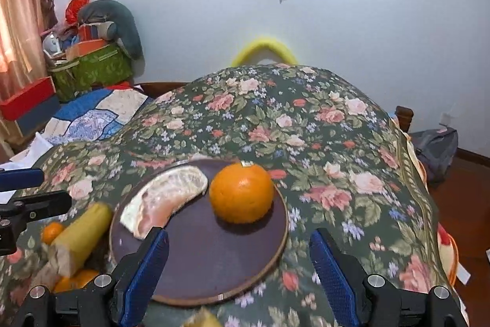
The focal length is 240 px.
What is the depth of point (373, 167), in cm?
37.3
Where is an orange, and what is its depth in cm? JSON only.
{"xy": [242, 192], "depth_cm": 23.0}
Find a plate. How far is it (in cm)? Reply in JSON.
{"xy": [205, 265], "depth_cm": 22.3}
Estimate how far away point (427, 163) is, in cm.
97.8
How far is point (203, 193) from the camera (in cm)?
29.6
